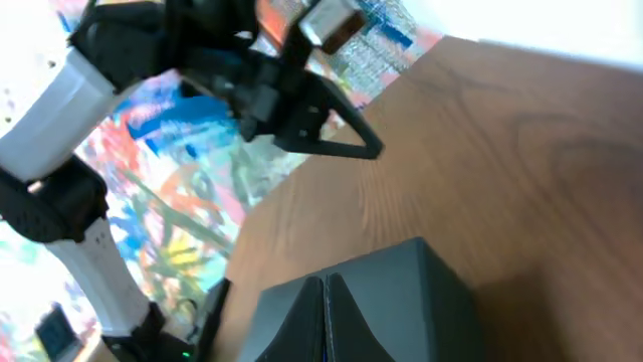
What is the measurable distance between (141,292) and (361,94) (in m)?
0.889

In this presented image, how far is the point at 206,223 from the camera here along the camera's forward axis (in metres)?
1.533

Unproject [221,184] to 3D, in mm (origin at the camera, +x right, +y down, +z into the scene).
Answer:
(-423, 22, 1421)

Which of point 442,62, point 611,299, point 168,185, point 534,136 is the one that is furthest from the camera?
point 168,185

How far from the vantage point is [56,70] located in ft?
0.950

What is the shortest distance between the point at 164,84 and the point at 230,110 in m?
1.087

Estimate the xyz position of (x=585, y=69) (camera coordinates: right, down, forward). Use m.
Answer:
(0.313, -0.129, 0.379)

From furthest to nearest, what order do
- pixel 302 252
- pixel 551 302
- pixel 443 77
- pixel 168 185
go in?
pixel 168 185, pixel 443 77, pixel 302 252, pixel 551 302

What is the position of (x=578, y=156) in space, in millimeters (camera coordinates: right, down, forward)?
(249, -22, 310)

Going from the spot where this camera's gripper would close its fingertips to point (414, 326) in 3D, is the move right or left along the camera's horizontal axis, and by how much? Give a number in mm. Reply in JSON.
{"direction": "right", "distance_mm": 67}

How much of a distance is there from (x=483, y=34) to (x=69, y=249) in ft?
2.575

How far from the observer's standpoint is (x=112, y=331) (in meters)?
0.516

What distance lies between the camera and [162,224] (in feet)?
5.128

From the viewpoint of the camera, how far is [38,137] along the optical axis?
1.083 feet

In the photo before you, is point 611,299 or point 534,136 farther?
point 534,136

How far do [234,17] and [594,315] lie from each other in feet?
1.134

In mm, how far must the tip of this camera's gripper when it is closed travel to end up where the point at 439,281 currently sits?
203

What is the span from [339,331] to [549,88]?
0.467 metres

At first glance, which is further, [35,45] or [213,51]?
[35,45]

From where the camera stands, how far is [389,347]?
0.226 meters

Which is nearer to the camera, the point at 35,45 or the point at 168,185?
the point at 35,45

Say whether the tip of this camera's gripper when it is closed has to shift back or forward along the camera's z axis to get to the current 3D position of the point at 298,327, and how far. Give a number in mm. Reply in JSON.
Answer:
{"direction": "back", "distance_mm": 31}

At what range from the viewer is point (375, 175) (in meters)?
0.600

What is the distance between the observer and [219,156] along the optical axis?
53.17 inches

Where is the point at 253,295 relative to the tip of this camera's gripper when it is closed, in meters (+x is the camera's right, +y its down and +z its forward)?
(-0.128, 0.193, 0.546)

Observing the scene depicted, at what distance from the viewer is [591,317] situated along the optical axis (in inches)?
8.60

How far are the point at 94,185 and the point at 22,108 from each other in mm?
138
